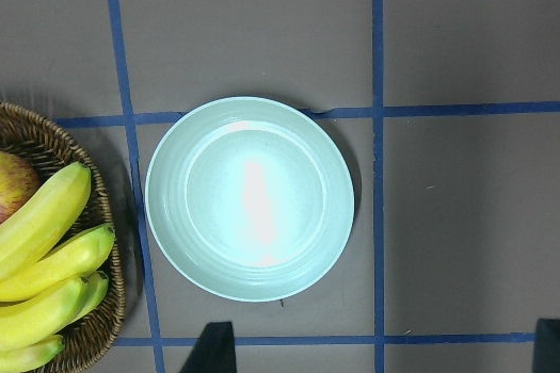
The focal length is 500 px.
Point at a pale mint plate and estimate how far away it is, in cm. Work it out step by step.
Location: (251, 198)
Opposite edges: (146, 199), (354, 199)
Span in the image = 354 - 146 = 208 px
Physical span: about 19.5 cm
Depth = focal length * physical span / span in the image = 500 * 19.5 / 208 = 46.9 cm
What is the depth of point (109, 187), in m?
0.491
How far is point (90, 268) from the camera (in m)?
0.448
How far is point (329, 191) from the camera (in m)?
0.475
